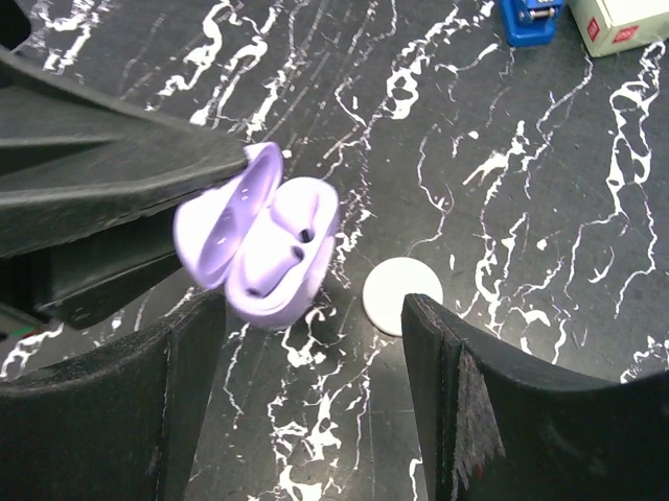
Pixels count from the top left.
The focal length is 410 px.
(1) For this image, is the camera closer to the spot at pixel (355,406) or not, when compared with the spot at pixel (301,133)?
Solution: Yes
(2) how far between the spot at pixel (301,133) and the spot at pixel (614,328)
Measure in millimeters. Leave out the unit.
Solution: 248
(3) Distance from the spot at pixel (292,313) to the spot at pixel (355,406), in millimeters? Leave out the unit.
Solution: 161
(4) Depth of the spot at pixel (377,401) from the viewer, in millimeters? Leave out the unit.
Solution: 257
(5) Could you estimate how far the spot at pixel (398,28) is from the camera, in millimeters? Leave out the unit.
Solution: 323
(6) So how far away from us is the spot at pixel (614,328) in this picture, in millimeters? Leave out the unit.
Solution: 251
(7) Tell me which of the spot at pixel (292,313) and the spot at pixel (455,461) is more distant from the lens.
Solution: spot at pixel (292,313)
